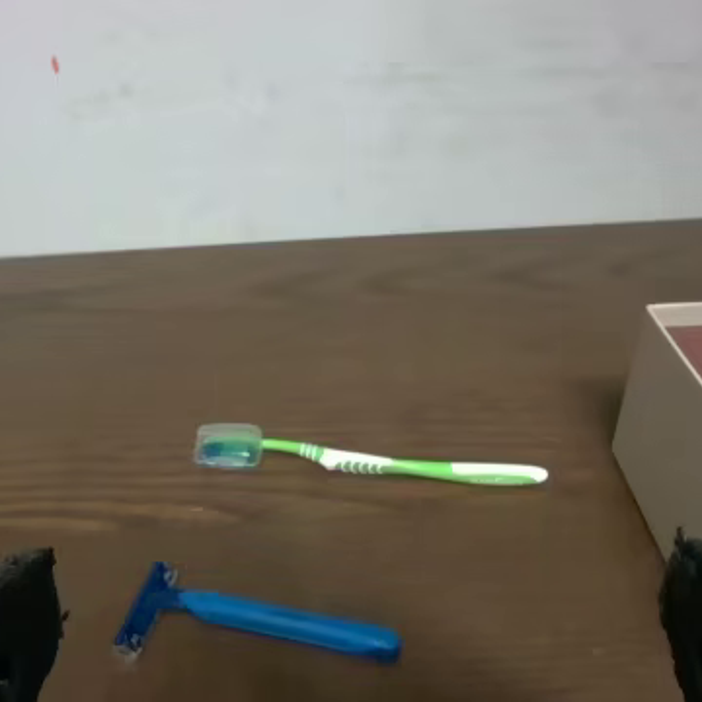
> How much left-right adjustment before the fingers are lined up with the toothbrush at (233, 445)?
A: left 6 centimeters B: right 6 centimeters
A
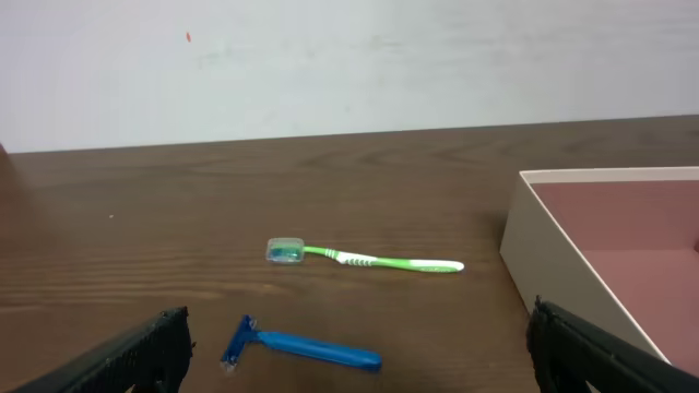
> How much left-right adjustment before the fingers are lined up with the toothbrush at (287, 249)?
A: left 6 centimeters B: right 6 centimeters
A
